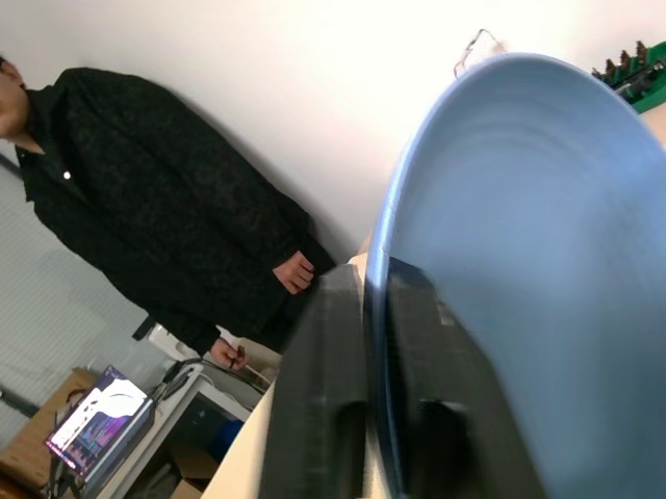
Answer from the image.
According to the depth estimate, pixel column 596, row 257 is 17.1cm from the camera.
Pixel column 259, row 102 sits 90.9cm from the camera.
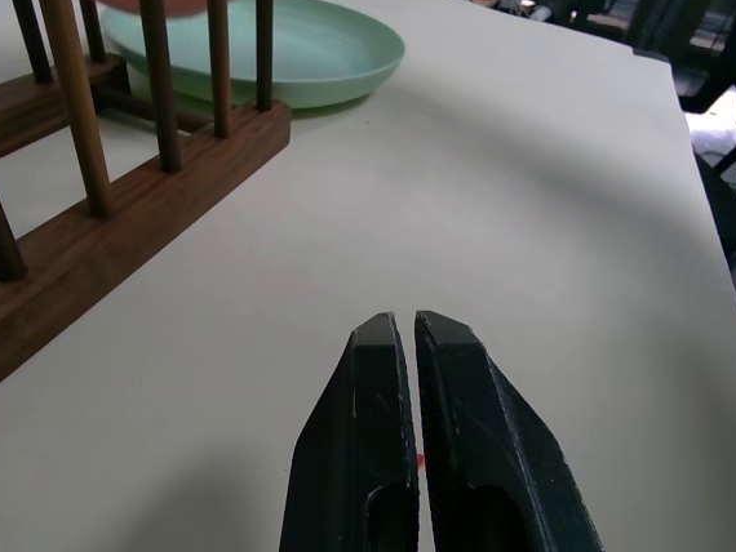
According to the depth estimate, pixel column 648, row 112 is 40.1cm from the camera.
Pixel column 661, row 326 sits 20.8cm from the camera.
